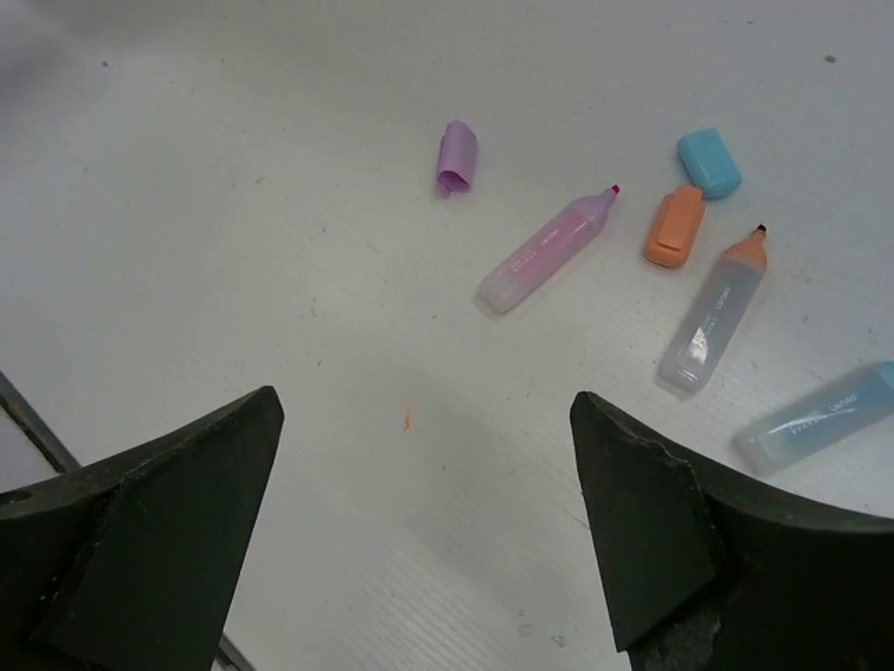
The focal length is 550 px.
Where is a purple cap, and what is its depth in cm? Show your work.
Pixel: (457, 160)
Opposite edges: (452, 191), (463, 123)
Size in the image = √((463 − 452)² + (191 − 123)²) = 69 px
True size ≈ 4.2 cm
Distance = focal length × true size ÷ size in the image = 550 × 4.2 ÷ 69 = 33.5 cm
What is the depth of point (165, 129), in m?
0.40
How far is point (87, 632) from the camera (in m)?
0.07
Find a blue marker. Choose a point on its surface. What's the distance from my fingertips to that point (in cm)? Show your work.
Where the fingertips would meet: at (424, 404), depth ≈ 14.9 cm
Blue marker: at (858, 399), depth ≈ 25.8 cm
Forward = object depth − fingertip depth = 25.8 − 14.9 = 10.9 cm
Right of the fingertips ≈ 20.3 cm
Down from the fingertips ≈ 1.0 cm
Distance = √(forward² + right² + down²) = √(10.9² + 20.3² + 1.0²) = 23.1 cm
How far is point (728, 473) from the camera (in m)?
0.09
